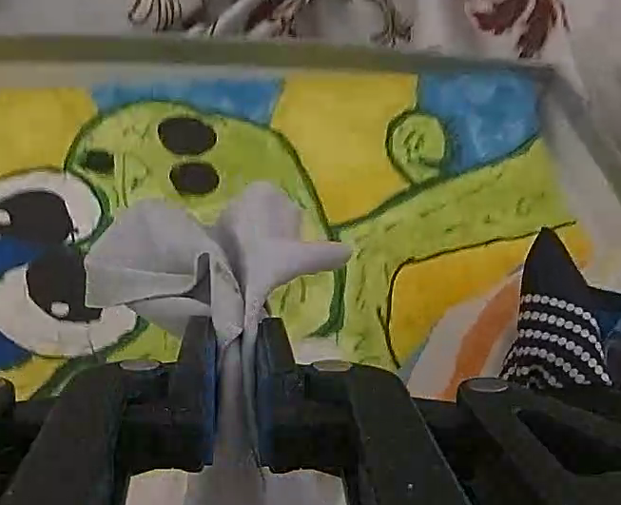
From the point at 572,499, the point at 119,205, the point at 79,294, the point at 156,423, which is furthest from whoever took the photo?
the point at 119,205

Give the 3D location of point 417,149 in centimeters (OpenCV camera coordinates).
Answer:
(5.1, -4.8, 33.2)

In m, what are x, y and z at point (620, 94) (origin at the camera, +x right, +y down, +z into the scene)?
(0.165, -0.078, 0.342)

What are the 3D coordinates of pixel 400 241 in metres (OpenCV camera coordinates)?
(0.039, -0.004, 0.302)

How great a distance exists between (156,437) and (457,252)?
0.228 meters

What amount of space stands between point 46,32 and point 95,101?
39 millimetres

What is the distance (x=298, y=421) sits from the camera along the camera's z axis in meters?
0.100

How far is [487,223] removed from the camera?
12.47 inches

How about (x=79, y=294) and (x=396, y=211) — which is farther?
(x=396, y=211)

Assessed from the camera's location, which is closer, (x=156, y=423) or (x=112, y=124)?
(x=156, y=423)

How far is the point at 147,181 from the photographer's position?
0.290m

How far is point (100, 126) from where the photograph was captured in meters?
0.299

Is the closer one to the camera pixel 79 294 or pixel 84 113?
pixel 79 294

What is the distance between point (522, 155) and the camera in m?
0.346

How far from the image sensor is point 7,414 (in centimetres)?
8.7

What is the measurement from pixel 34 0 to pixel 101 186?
11.1 cm

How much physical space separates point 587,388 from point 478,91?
20.5 centimetres

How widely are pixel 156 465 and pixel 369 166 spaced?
0.787 feet

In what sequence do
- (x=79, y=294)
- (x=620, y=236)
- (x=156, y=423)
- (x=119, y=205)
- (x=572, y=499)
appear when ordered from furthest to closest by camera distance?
(x=620, y=236), (x=119, y=205), (x=79, y=294), (x=156, y=423), (x=572, y=499)

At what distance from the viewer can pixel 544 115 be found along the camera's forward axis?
0.353 m

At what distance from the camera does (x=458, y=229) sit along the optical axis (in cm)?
31.2

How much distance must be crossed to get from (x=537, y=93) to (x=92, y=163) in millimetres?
228

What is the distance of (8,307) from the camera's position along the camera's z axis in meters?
0.242
